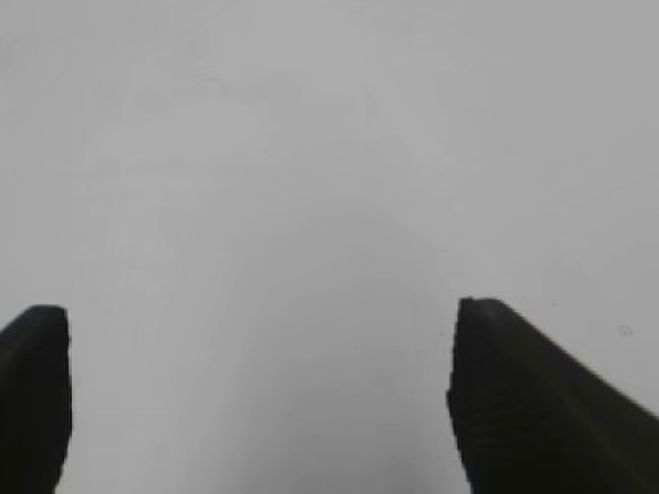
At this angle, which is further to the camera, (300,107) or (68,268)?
(300,107)

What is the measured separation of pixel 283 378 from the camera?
1.176 feet

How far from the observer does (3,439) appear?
9.2cm

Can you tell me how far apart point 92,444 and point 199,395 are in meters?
0.052

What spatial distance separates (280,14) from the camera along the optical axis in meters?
0.498

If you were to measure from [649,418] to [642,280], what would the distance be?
333mm

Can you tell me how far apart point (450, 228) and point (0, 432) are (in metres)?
0.337

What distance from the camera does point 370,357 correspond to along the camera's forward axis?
367mm

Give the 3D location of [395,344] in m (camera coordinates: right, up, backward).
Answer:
(0.031, -0.047, -0.371)

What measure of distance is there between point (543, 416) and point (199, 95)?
0.396 metres

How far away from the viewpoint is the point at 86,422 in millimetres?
342

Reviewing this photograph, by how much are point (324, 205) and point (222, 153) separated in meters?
0.070

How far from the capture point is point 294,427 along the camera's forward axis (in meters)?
0.346

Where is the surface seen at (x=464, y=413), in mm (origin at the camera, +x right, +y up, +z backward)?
(20, -25, -119)

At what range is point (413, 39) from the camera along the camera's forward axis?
1.607 ft

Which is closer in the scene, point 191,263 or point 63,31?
point 191,263

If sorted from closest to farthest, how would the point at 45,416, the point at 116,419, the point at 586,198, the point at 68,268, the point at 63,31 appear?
1. the point at 45,416
2. the point at 116,419
3. the point at 68,268
4. the point at 586,198
5. the point at 63,31

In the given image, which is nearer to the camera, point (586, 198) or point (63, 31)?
point (586, 198)

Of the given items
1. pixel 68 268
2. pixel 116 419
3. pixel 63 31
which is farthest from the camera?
pixel 63 31

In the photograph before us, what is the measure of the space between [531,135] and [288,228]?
15.7cm

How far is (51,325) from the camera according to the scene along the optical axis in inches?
4.24

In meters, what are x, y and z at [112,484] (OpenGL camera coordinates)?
(-0.094, -0.103, -0.328)

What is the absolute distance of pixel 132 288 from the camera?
380mm
